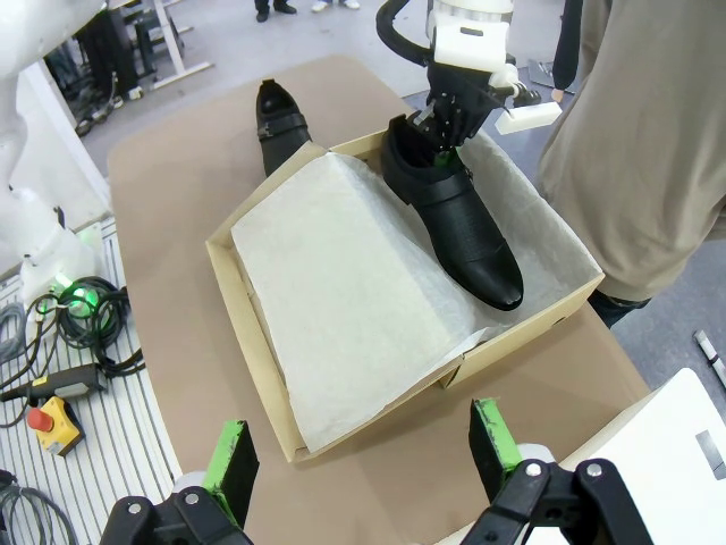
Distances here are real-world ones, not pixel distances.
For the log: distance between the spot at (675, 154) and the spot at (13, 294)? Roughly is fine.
1206 mm.
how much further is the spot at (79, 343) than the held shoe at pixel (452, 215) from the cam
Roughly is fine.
182 mm.
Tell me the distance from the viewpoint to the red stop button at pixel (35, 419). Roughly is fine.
490 mm.
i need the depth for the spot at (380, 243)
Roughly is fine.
425 mm.
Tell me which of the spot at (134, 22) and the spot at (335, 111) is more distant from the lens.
The spot at (134, 22).
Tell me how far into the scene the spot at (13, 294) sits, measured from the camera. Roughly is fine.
714 mm.
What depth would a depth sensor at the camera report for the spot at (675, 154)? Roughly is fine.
342 mm.
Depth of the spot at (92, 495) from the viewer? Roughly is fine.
497 mm.
